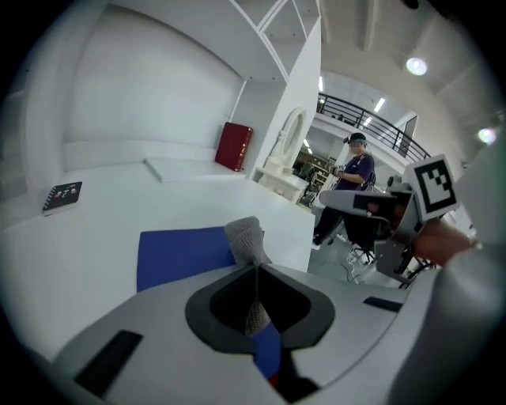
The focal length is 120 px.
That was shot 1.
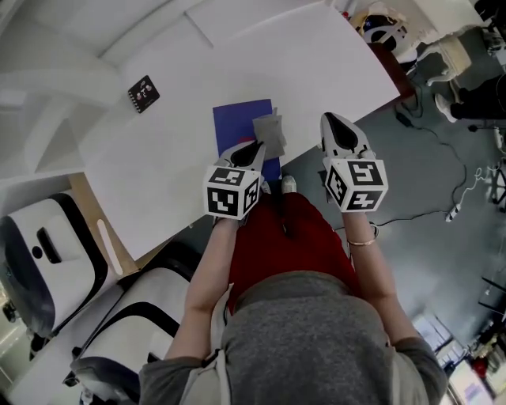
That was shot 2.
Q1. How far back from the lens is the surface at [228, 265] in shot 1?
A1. About 15.0 cm.

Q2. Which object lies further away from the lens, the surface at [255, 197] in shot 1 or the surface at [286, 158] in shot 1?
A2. I'd go with the surface at [286, 158] in shot 1.

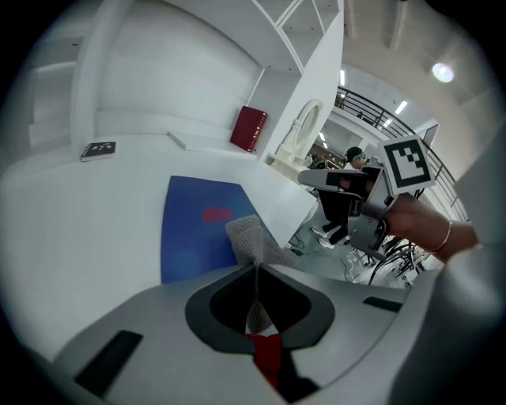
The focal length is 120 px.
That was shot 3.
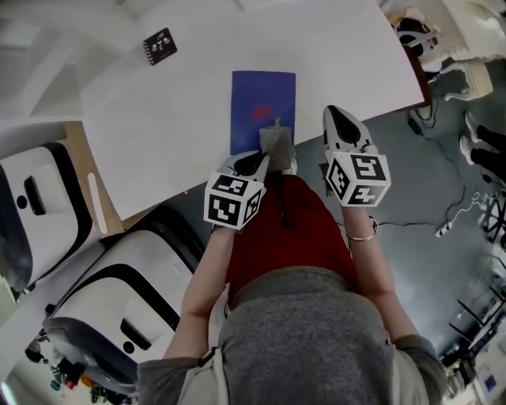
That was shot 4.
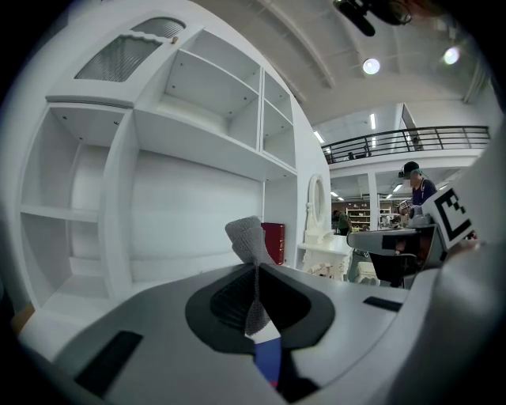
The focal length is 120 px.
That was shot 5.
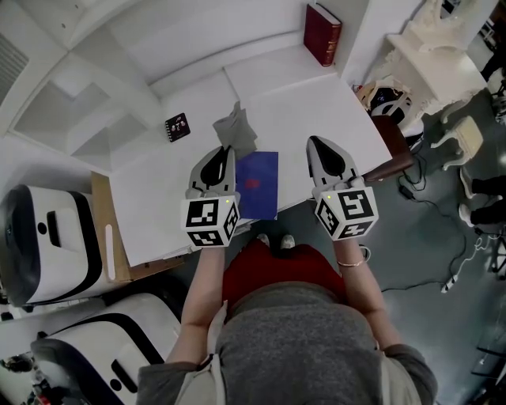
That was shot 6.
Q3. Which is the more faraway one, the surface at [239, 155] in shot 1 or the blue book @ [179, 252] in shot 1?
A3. The surface at [239, 155] in shot 1, by depth.

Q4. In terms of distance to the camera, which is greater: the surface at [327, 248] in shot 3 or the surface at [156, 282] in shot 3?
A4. The more distant is the surface at [327, 248] in shot 3.

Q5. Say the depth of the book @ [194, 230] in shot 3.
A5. It's about 13.6 cm away.

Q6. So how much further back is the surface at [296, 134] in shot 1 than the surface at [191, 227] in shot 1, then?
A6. Roughly 128.7 cm farther from the camera.

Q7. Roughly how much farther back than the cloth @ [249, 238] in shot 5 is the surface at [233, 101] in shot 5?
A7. The surface at [233, 101] in shot 5 is 37.1 cm farther back.

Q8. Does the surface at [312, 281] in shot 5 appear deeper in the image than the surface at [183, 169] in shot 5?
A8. No

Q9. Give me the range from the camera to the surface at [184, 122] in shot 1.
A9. It's about 41.1 cm away.

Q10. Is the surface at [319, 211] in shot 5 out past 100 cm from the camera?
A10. Yes

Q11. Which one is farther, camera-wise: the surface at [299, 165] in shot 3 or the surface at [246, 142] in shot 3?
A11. The surface at [299, 165] in shot 3 is further away.

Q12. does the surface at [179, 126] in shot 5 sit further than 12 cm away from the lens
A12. Yes

